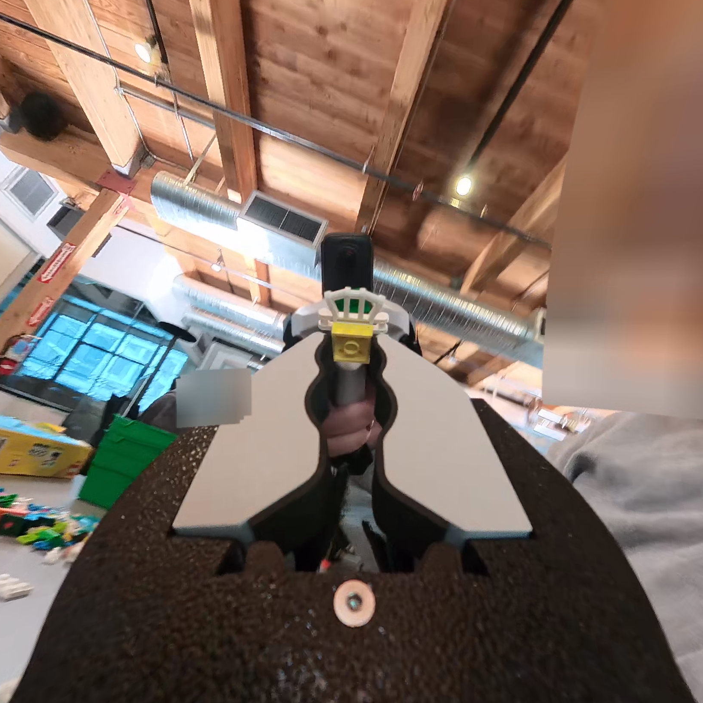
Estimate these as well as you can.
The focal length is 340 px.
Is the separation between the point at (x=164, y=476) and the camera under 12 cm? Yes
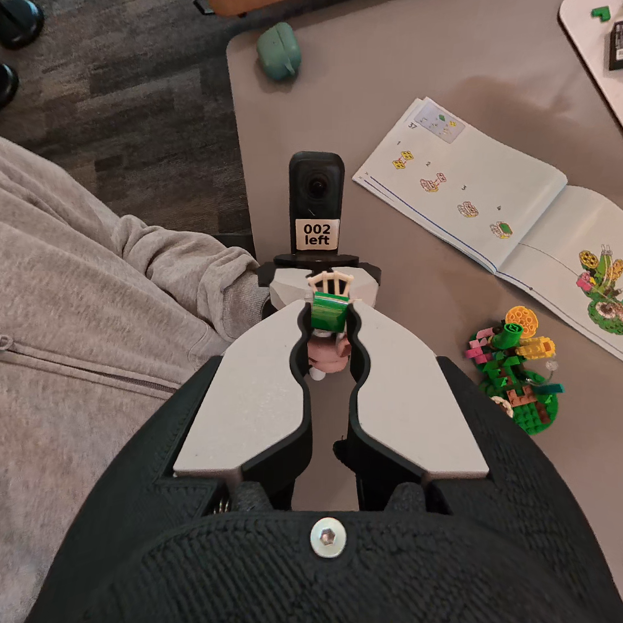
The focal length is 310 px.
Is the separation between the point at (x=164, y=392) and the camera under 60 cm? Yes
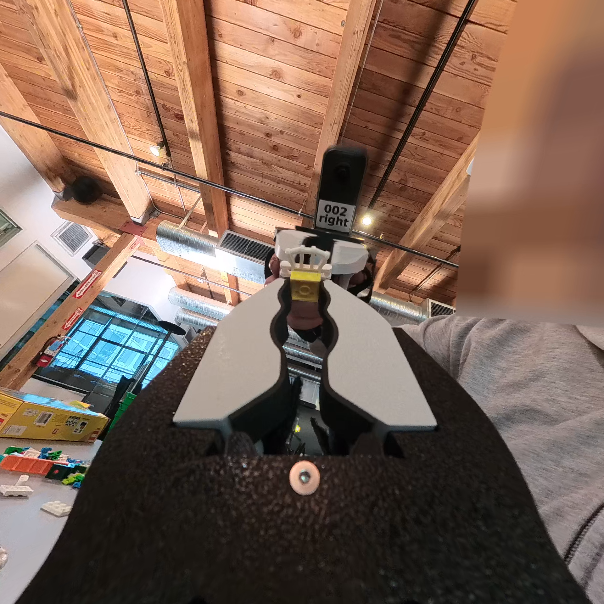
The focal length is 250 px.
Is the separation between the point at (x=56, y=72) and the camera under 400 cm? Yes
